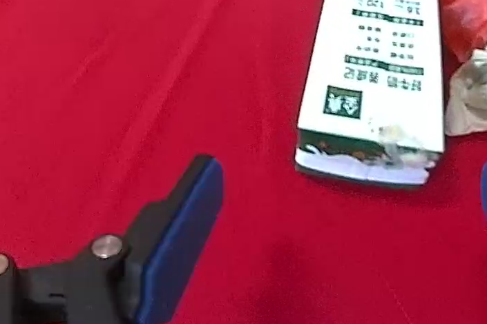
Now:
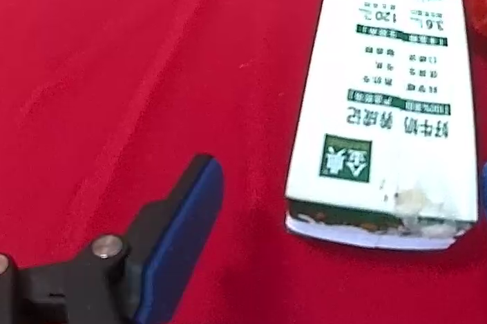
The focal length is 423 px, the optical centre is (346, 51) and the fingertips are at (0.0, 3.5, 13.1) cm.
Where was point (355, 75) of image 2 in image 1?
[350, 45]
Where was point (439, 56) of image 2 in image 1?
[416, 33]
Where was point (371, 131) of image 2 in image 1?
[362, 84]
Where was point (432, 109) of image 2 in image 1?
[409, 71]
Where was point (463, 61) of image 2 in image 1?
[435, 37]
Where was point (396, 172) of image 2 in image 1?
[380, 113]
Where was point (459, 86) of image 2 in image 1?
[431, 55]
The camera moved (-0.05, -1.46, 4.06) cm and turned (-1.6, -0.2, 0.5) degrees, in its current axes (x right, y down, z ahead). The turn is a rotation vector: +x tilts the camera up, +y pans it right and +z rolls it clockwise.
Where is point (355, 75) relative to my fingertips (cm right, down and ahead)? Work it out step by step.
Match in image 1: (350, 45)
Lens distortion: small
Corrected for the turn = (350, 45) rotated by (1.6, 0.2, -0.5) degrees = (351, 33)
Disparity in y = 33 − 75 = -42 px
Pixels from centre = 33 − 51 = -18 px
Depth = (focal length × move down − pixels from centre × move ahead) ÷ disparity = (423 × (-1.46) − (-18) × 4.06) ÷ (-42) = (-617.58 − (-73.08)) ÷ (-42) = -544.5 ÷ (-42) = 13.0 cm
Right of the camera = (x − centre x) × depth ÷ focal length = (355 − 346) × 13.0 ÷ 423 = 0.3 cm
Down from the camera = (y − centre y) × depth ÷ focal length = (75 − 51) × 13.0 ÷ 423 = 0.7 cm
From the fingertips = (right, down, depth) − fingertips = (0.3, 0.7, 13.0) − (0.0, 3.5, 13.1) = (0.3, -2.8, -0.1) cm
Between the fingers? no
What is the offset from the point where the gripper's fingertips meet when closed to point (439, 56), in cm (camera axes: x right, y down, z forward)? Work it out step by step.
Match in image 1: (416, 33)
Lens distortion: small
Corrected for the turn = (416, 33) rotated by (1.6, 0.2, -0.5) degrees = (417, 21)
Disparity in y = 21 − 56 = -35 px
Pixels from centre = 21 − 51 = -30 px
Depth = (focal length × move down − pixels from centre × move ahead) ÷ disparity = (423 × (-1.46) − (-30) × 4.06) ÷ (-35) = (-617.58 − (-121.8)) ÷ (-35) = -495.78 ÷ (-35) = 14.2 cm
Right of the camera = (x − centre x) × depth ÷ focal length = (439 − 346) × 14.2 ÷ 423 = 3.1 cm
Down from the camera = (y − centre y) × depth ÷ focal length = (56 − 51) × 14.2 ÷ 423 = 0.2 cm
From the fingertips = (right, down, depth) − fingertips = (3.1, 0.2, 14.2) − (0.0, 3.5, 13.1) = (3.1, -3.3, 1.1) cm
Between the fingers? no
